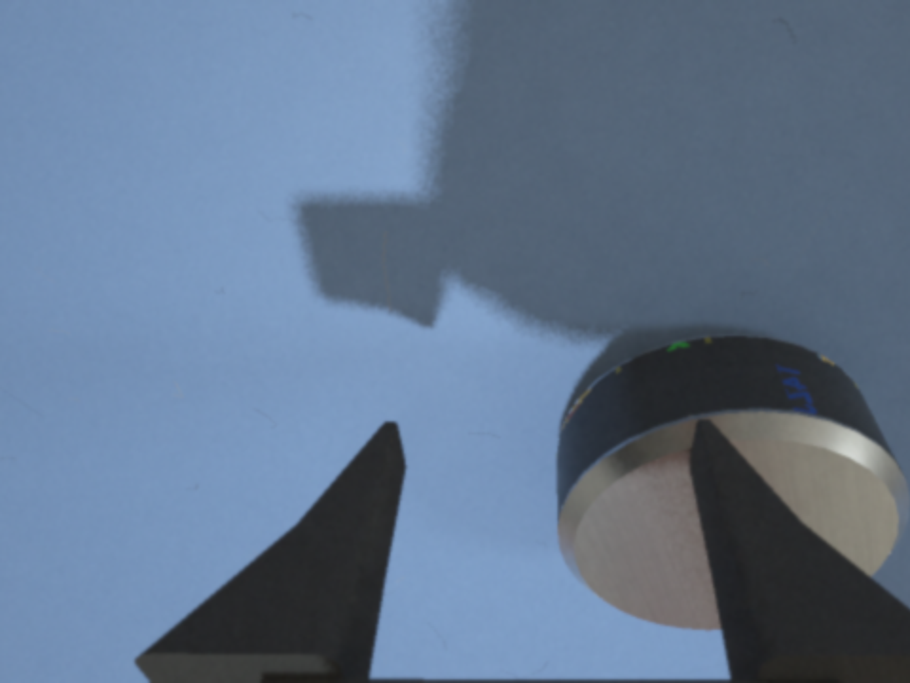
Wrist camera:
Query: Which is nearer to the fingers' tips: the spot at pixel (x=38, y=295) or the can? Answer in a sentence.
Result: Closer one's the can.
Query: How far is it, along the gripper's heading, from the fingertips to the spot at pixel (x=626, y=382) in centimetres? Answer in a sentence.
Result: It's 2.4 cm.
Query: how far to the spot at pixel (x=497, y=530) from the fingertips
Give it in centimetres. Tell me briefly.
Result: roughly 8.9 cm
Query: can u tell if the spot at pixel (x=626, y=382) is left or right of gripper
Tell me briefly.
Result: Going by the photo, right.
